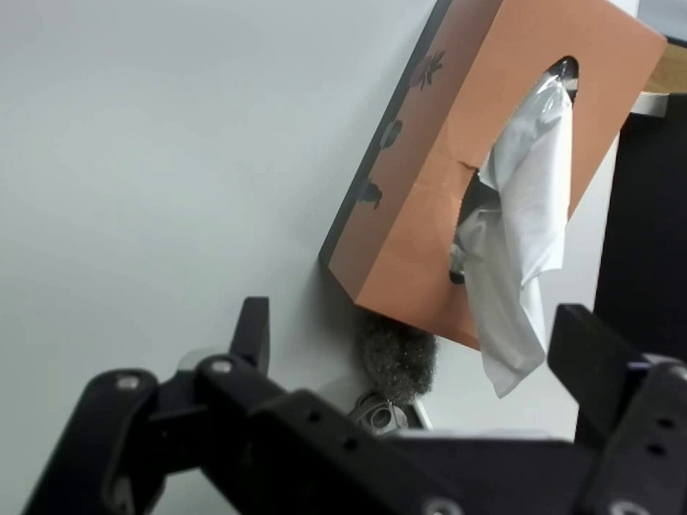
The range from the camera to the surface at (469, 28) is 343 millimetres.
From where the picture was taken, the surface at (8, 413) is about 433 millimetres away.
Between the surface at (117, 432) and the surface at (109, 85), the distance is 364 millimetres.
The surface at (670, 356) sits 618 millimetres from the camera.
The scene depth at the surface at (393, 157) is 378 millimetres.
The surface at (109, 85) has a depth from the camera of 386 millimetres.
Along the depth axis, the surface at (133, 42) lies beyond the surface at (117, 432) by 293 millimetres.
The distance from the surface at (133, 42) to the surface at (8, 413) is 325 millimetres.
